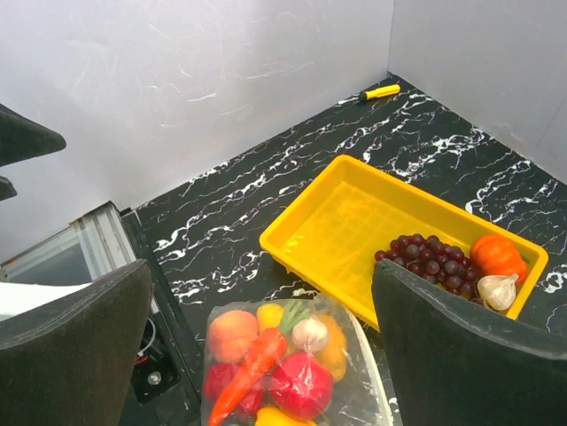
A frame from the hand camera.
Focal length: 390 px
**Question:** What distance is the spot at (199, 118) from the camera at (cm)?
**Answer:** ~79.0 centimeters

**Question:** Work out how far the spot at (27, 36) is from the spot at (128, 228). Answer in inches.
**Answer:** ~14.8 inches

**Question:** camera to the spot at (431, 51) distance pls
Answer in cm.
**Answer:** ~83.6 centimeters

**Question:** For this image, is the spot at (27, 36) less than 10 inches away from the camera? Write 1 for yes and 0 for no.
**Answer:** 0

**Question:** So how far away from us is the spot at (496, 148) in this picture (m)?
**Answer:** ~0.786 meters

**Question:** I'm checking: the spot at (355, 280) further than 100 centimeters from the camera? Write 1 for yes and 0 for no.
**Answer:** 0

